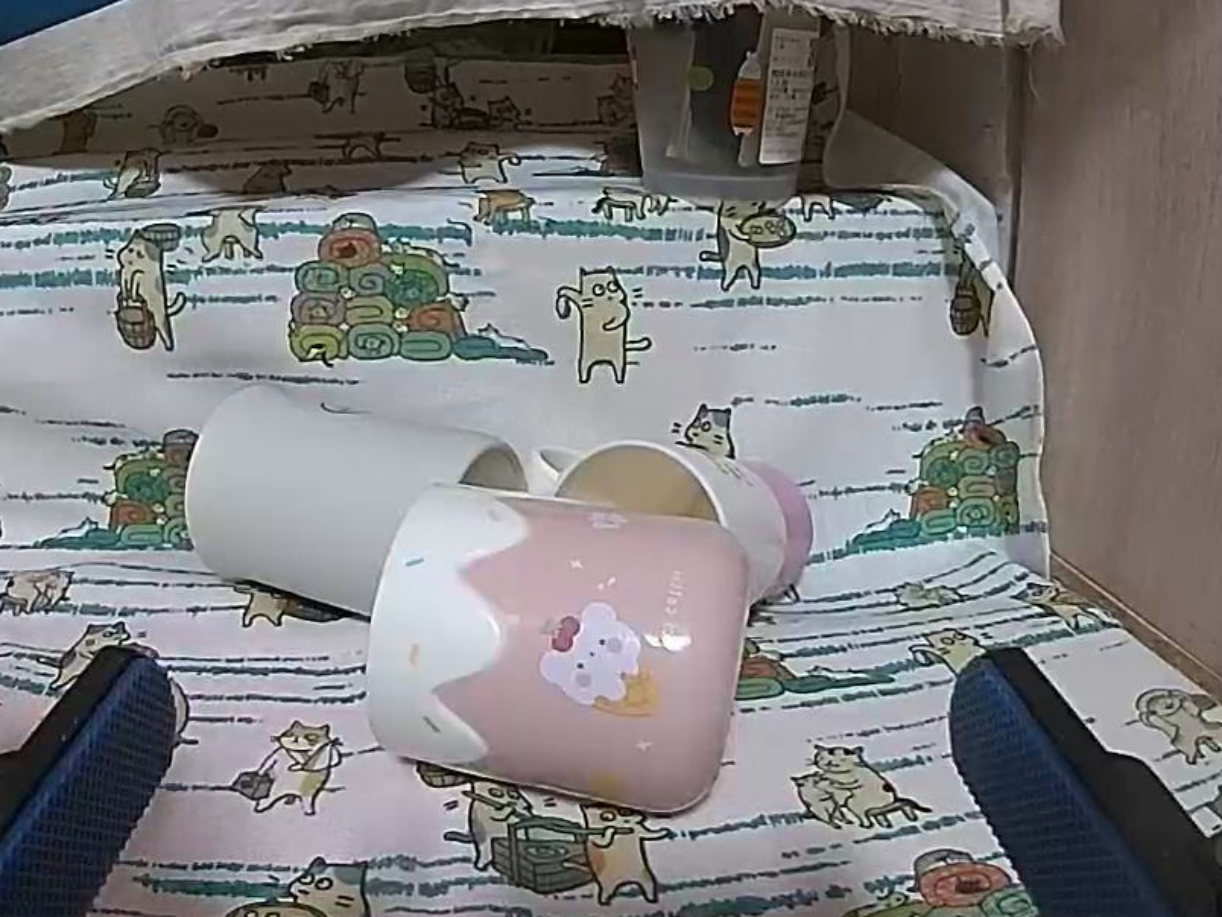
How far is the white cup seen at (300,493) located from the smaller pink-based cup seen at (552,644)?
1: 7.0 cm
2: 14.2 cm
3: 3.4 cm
2
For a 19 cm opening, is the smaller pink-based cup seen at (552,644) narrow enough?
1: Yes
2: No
1
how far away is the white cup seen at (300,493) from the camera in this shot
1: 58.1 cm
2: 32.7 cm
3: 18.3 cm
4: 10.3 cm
2
